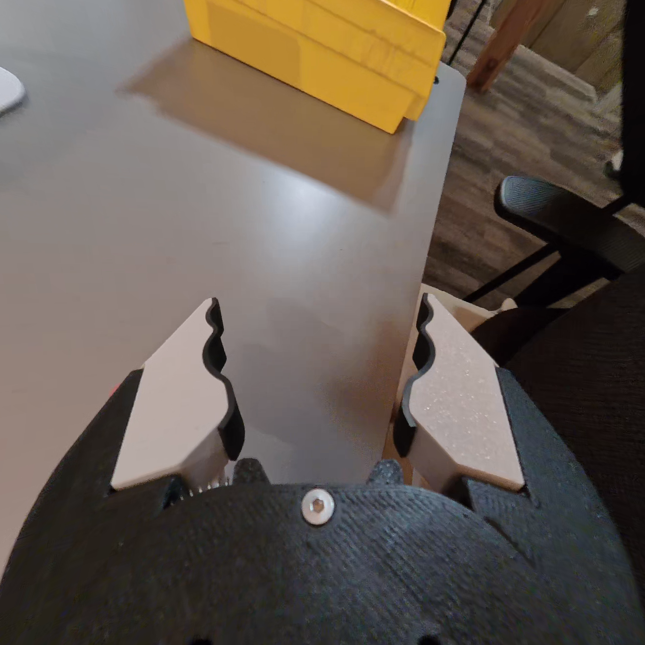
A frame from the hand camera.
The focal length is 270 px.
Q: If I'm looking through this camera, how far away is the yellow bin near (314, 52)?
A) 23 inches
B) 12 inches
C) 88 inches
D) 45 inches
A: B
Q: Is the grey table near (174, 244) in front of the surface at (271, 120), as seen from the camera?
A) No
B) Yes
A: B
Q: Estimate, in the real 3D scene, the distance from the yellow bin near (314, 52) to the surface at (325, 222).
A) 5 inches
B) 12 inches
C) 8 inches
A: C
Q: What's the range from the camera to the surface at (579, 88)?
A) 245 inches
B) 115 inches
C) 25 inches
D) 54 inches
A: B
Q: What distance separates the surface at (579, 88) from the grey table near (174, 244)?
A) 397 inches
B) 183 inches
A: B
